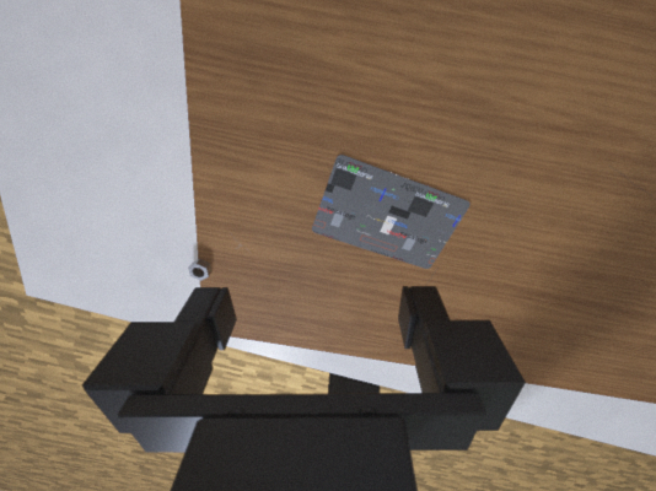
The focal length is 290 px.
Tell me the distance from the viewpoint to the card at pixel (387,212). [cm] Approx. 17.9 centimeters.
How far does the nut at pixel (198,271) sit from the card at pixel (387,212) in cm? Approx. 14.0 centimeters.
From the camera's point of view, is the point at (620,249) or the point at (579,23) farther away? The point at (620,249).
